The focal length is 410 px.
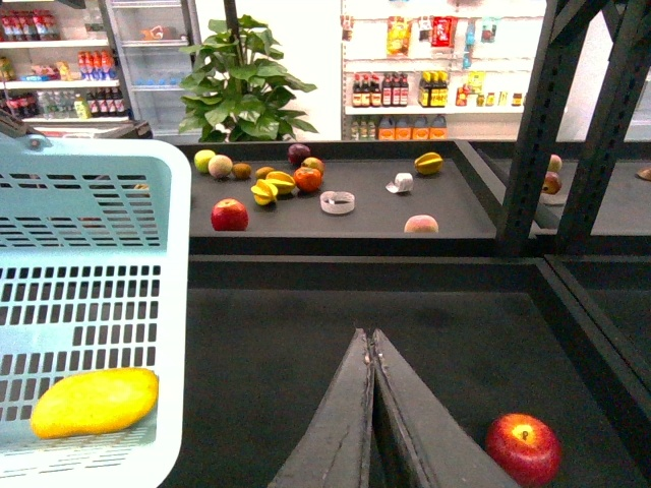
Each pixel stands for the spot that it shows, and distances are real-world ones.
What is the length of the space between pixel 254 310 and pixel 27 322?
36.1cm

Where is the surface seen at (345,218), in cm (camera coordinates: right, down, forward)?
(5.1, -8.3, 107.2)

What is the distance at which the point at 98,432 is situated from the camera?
1.293ft

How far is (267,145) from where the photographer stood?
148.5cm

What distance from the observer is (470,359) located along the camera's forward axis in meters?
0.651

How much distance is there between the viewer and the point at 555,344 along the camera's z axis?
2.213 feet

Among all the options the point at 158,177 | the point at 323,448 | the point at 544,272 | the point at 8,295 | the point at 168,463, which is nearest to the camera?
the point at 323,448

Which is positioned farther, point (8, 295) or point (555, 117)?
point (555, 117)

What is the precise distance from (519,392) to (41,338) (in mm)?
636

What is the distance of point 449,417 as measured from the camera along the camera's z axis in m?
0.070

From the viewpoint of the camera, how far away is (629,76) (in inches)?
25.41

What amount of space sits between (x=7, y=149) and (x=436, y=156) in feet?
3.893

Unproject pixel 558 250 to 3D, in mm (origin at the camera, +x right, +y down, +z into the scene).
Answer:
(481, 3, 830)

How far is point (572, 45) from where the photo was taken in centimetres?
61.1

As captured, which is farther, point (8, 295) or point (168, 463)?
point (8, 295)

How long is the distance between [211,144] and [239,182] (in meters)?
0.302

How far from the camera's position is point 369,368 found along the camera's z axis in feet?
0.270

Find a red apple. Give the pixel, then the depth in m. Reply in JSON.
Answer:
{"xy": [522, 446], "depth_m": 0.455}
